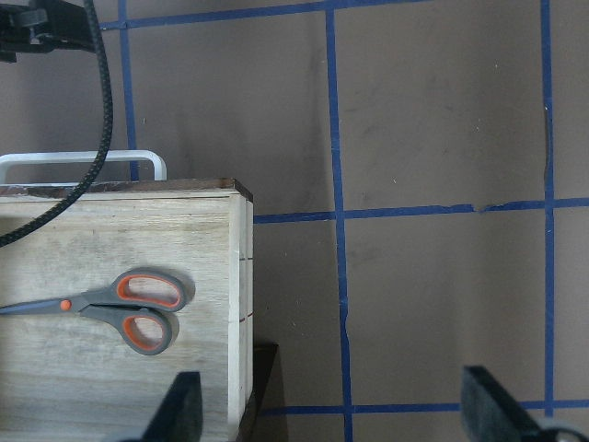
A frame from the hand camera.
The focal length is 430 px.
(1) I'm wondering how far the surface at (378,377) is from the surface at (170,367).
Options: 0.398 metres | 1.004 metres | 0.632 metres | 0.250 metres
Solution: 0.250 metres
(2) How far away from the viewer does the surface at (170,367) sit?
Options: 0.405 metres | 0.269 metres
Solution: 0.405 metres
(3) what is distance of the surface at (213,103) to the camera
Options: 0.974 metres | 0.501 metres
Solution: 0.501 metres
